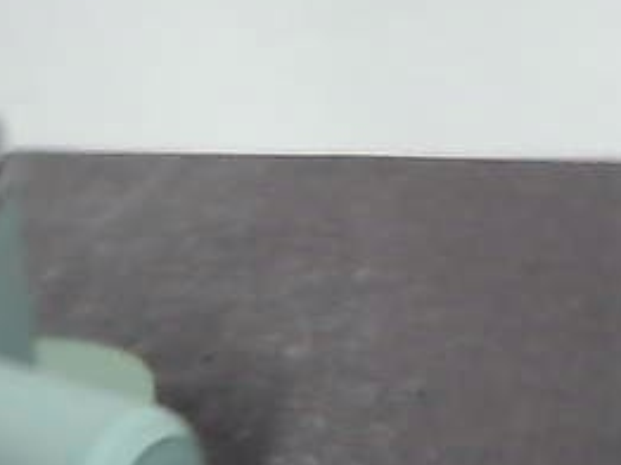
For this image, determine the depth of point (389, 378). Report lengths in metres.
Approximately 0.464 m
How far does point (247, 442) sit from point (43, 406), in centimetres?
Approximately 20.9 cm
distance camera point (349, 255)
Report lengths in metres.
Approximately 0.593 m
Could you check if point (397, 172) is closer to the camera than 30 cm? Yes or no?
No
